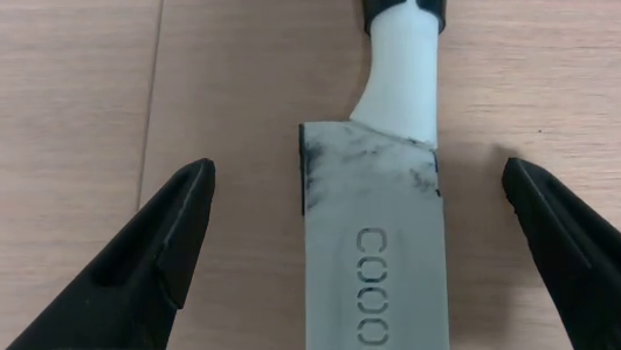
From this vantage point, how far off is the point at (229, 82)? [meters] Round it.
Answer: about 0.15 meters
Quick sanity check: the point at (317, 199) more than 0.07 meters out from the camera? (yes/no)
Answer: yes
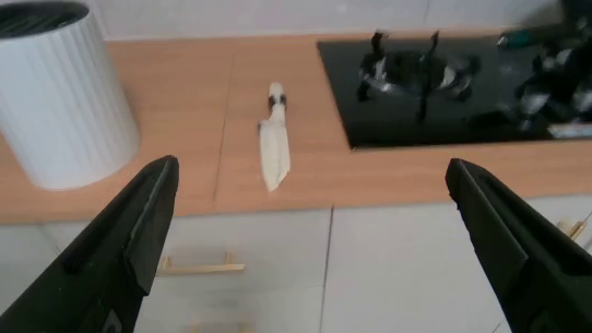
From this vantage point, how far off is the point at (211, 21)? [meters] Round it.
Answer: about 0.89 meters
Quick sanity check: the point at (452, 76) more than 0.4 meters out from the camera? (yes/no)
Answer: yes
